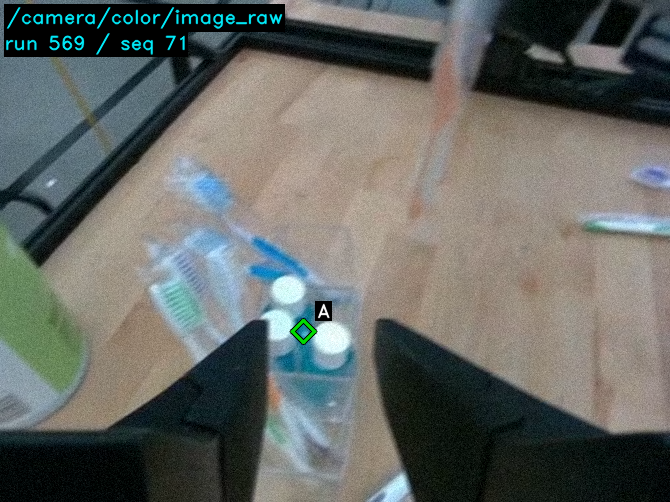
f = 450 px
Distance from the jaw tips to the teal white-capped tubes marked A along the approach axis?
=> Approximately 16.0 centimeters.
